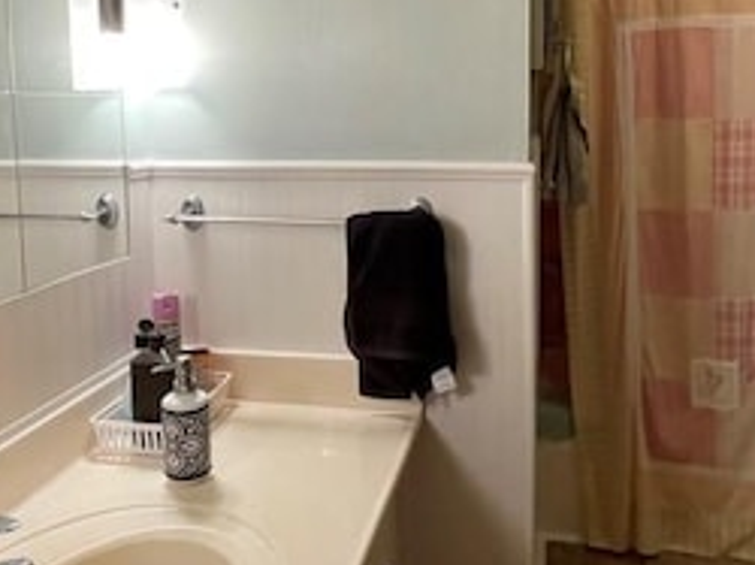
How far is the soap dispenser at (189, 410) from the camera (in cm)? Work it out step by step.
Edges: (184, 354), (187, 481)
Real size ≈ 19.9 cm
Size in the image = √((187 − 184)² + (481 − 354)²) = 127 px
Focal length ≈ 780 px
Distance = focal length × real size / size in the image = 780 × 19.9 / 127 = 122.2 cm
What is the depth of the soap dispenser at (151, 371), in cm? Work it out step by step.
Edges: (151, 319), (151, 424)
Real size ≈ 18.1 cm
Size in the image = 424 − 319 = 105 px
Distance = focal length × real size / size in the image = 780 × 18.1 / 105 = 134.5 cm
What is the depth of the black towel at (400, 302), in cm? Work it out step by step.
Edges: (386, 209), (405, 400)
Real size ≈ 34.4 cm
Size in the image = √((405 − 386)² + (400 − 209)²) = 192 px
Distance = focal length × real size / size in the image = 780 × 34.4 / 192 = 139.8 cm
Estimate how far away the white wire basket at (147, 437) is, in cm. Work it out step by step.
Edges: (92, 441), (231, 403)
Real size ≈ 24.4 cm
Size in the image = √((231 − 92)² + (441 − 403)²) = 144 px
Distance = focal length × real size / size in the image = 780 × 24.4 / 144 = 132.2 cm
